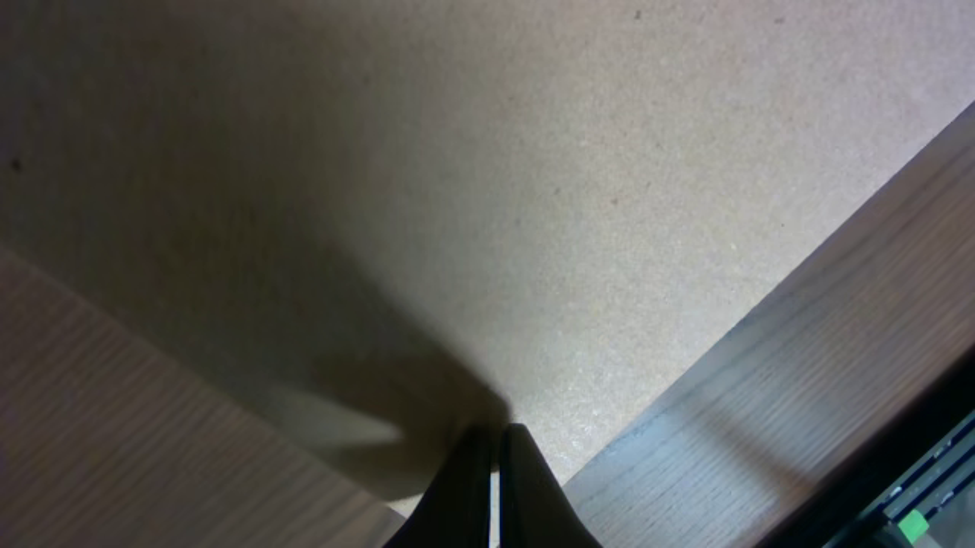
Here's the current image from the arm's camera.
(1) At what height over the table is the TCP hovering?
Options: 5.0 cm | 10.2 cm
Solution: 10.2 cm
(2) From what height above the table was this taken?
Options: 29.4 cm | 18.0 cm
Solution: 18.0 cm
